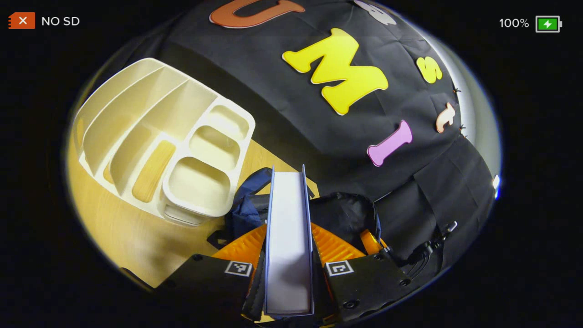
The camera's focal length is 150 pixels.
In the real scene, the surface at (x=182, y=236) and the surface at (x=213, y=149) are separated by 20.2 cm, point to point.
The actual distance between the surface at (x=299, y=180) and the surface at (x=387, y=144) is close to 62.1 cm.
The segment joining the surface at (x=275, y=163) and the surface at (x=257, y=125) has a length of 21.1 cm.
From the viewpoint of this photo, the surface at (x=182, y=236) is 18.5 cm away.
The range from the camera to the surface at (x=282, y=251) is 9.6 cm.
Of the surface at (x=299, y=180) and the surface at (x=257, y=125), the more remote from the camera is the surface at (x=257, y=125).
